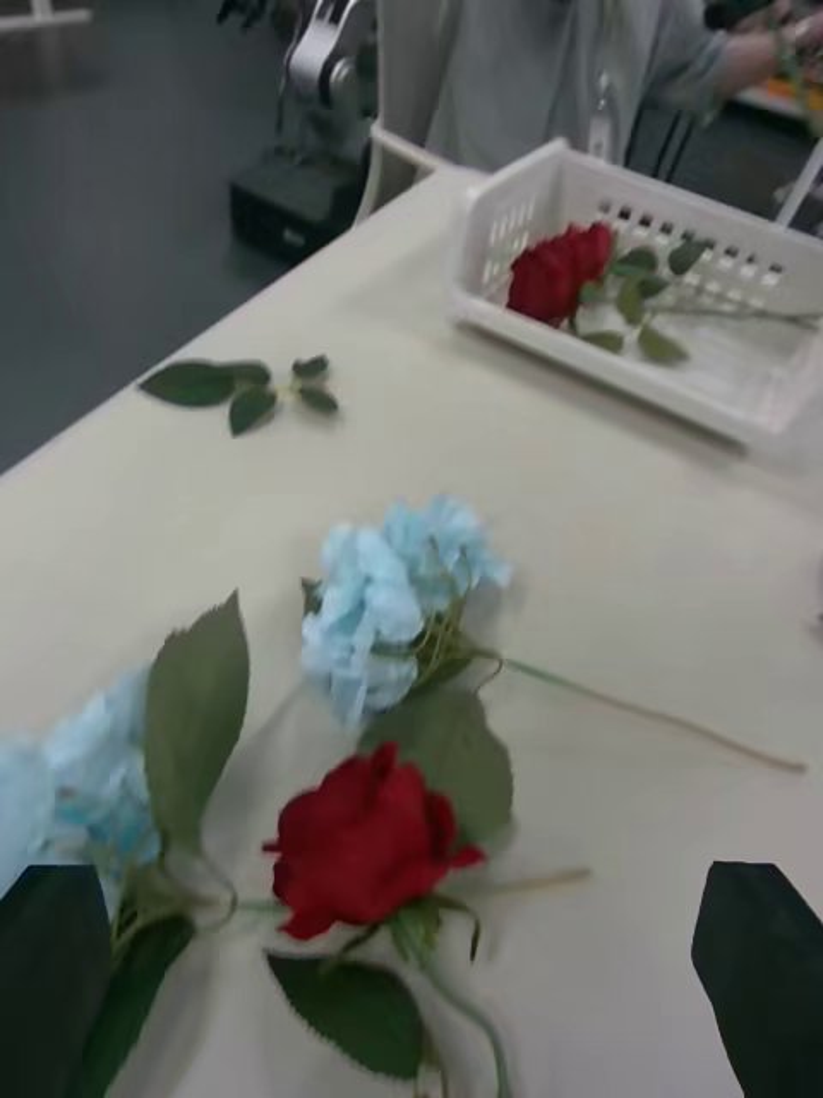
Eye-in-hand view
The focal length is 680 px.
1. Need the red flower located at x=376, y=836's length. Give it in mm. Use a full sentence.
Physically, the red flower located at x=376, y=836 is about 83 millimetres in length.
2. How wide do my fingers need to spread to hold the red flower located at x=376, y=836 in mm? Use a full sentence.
The width across the red flower located at x=376, y=836 works out to 55 millimetres.
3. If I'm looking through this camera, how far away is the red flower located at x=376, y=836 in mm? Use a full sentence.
Along the camera's viewing axis, the red flower located at x=376, y=836 is 263 millimetres out.
